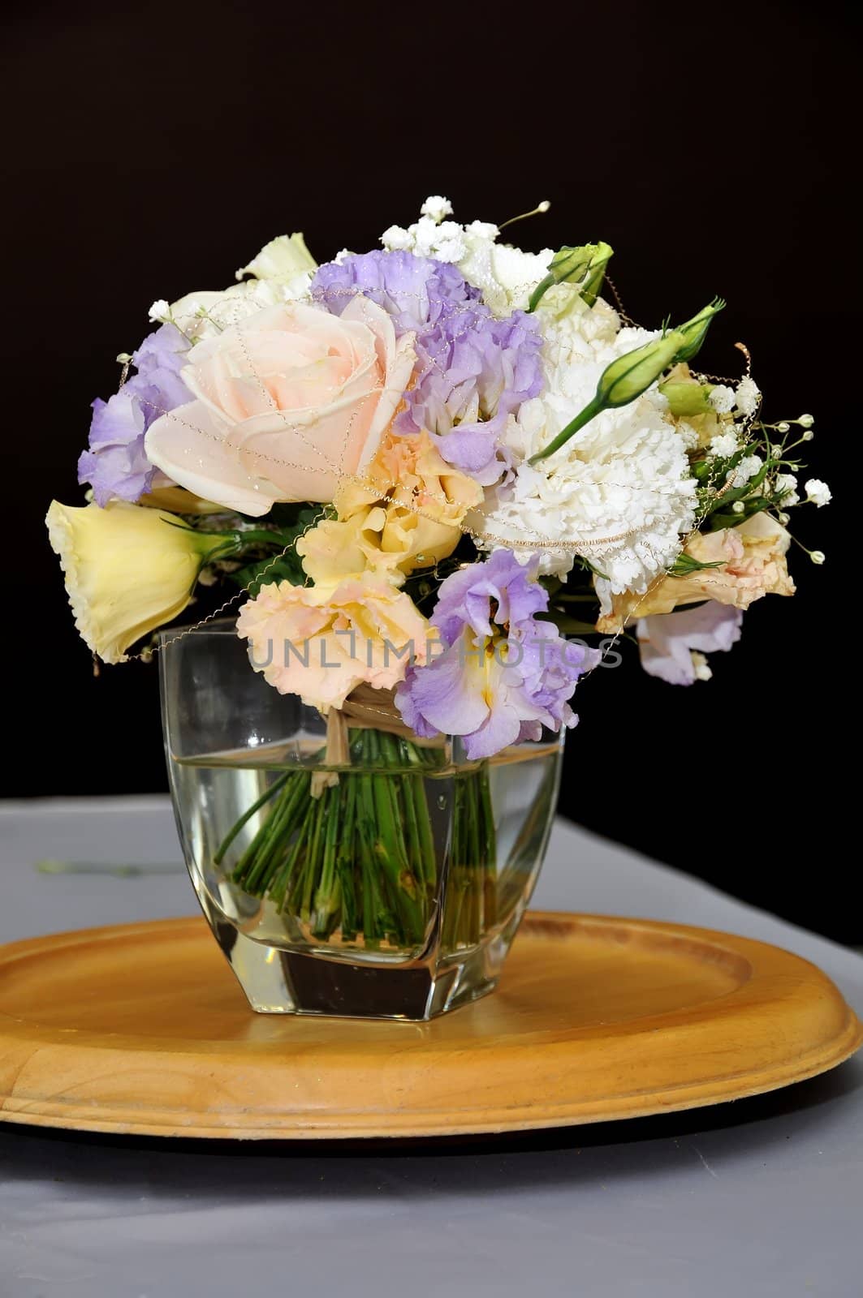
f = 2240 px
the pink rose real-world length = 9cm
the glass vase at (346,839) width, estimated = 14cm
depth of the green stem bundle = 73cm
